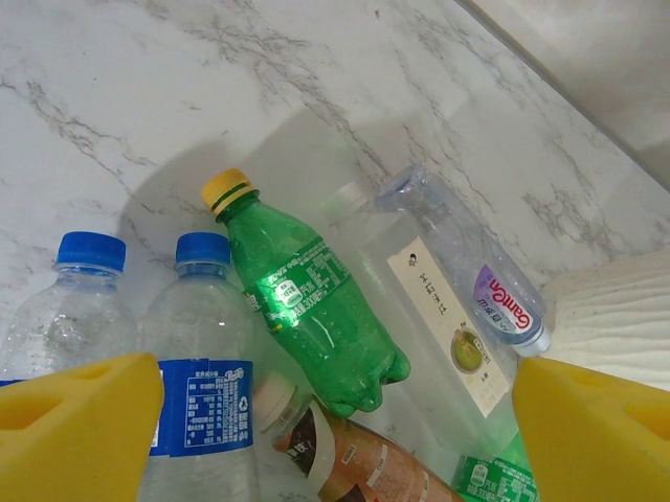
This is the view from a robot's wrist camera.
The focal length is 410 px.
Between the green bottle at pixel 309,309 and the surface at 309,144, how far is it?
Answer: 14.5 cm.
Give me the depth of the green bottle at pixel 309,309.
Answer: 22.2 cm.
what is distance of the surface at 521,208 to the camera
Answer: 41.3 cm.
